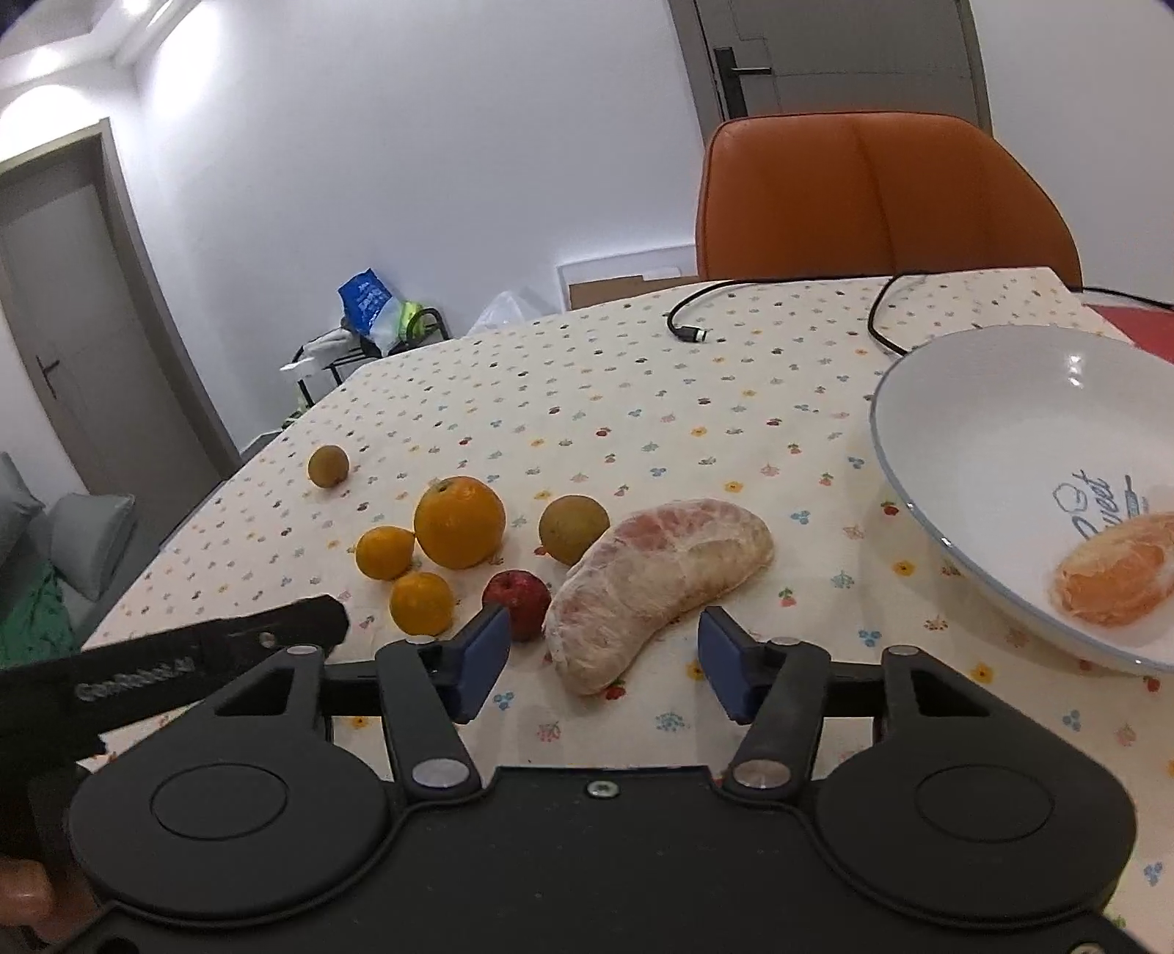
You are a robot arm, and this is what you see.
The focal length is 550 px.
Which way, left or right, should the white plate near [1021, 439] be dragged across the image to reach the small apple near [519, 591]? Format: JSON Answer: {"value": "left"}
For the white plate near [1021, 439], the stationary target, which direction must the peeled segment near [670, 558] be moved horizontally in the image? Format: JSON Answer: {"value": "right"}
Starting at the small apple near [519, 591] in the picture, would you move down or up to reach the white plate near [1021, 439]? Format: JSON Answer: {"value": "up"}
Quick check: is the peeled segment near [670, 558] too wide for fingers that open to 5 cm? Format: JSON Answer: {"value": false}
